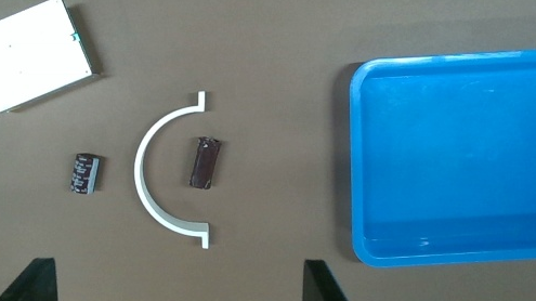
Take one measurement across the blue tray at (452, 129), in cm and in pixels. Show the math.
Physical size ≈ 26.0 cm
Edge pixels: (449, 56), (452, 262)
Apparent size = √((452 − 449)² + (262 − 56)²) = 206 px
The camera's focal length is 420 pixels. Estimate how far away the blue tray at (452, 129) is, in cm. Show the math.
Distance = focal length × physical size / apparent size = 420 × 26.0 / 206 = 53.0 cm
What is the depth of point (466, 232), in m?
0.552
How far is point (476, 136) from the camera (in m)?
0.540
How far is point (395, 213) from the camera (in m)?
0.552
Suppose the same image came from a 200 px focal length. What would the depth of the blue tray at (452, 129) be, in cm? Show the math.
Distance = focal length × physical size / apparent size = 200 × 26.0 / 206 = 25.2 cm
